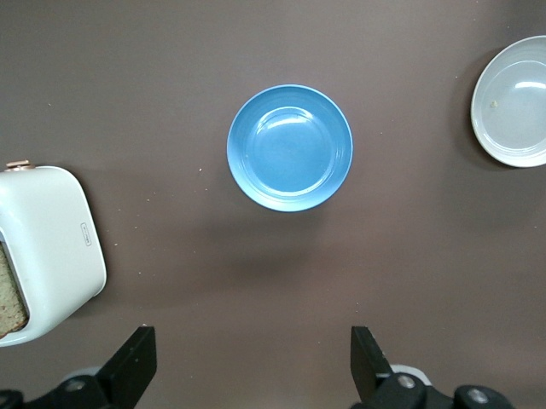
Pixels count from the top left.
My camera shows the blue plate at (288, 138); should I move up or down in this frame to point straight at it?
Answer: Looks like up.
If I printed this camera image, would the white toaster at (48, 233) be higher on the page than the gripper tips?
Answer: Yes.
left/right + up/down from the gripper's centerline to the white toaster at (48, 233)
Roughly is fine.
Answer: Go 30 cm left and 0 cm up.
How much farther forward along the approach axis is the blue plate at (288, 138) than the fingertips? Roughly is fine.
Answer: Estimated 38 cm.
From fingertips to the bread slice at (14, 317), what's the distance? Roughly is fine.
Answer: 40 cm.
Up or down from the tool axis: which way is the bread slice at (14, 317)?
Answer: You'd move down.
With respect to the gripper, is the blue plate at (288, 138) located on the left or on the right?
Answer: Right, judging by the image.
